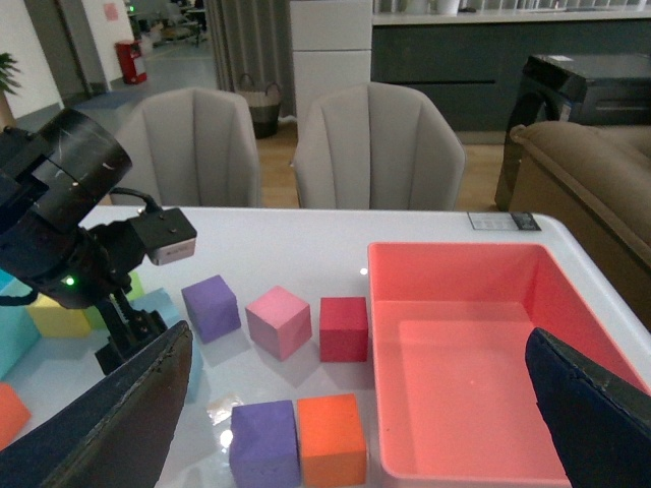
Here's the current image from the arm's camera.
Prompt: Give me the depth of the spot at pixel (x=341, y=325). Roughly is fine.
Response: 508 mm.

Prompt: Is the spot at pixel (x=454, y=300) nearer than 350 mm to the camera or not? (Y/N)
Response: N.

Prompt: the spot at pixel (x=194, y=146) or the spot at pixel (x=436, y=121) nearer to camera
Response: The spot at pixel (x=436, y=121).

